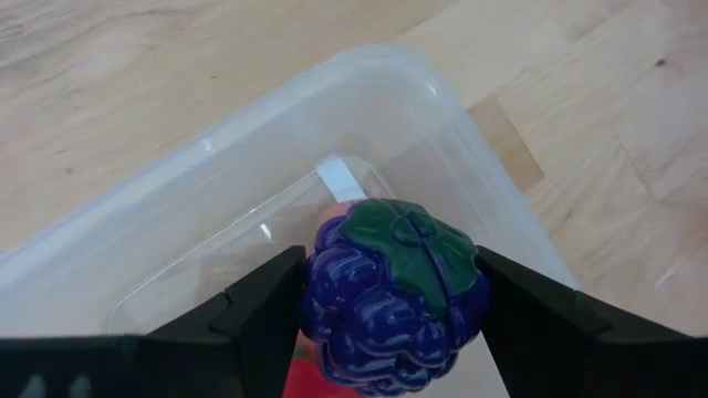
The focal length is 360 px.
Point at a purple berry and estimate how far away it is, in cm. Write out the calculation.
Position in the image: (393, 290)
Edge pixels: (304, 292), (482, 324)
Apparent size = √((482 − 304)² + (324 − 292)²) = 181 px
Actual size ≈ 4.2 cm
Depth = focal length × actual size / apparent size = 360 × 4.2 / 181 = 8.4 cm
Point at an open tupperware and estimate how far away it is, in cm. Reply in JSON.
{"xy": [166, 210], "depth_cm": 14.5}
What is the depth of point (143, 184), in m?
0.145
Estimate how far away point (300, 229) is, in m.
0.153
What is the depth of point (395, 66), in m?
0.127
